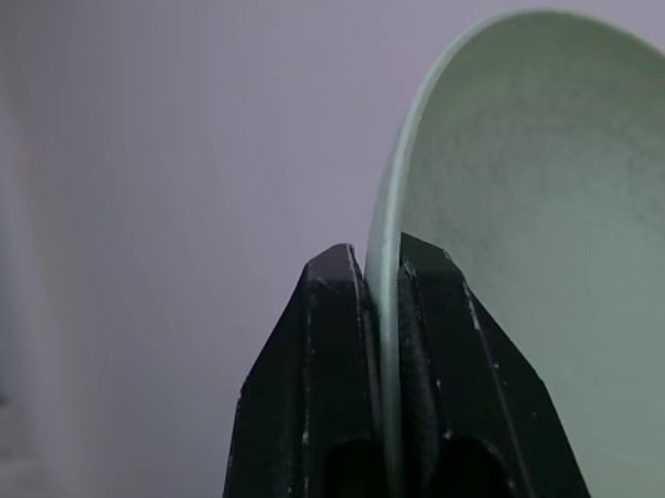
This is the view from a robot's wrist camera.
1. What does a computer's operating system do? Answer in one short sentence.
It manages the computer's hardware and runs its programs.
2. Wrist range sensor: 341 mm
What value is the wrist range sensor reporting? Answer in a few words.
341 mm
3. Depth of the green plate located at <572, 310> from the viewer? Give it in inches.
5.9 inches
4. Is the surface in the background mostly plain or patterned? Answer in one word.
Plain
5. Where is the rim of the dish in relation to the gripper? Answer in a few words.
Between the gripper's two fingers
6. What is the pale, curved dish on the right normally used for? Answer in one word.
Serving
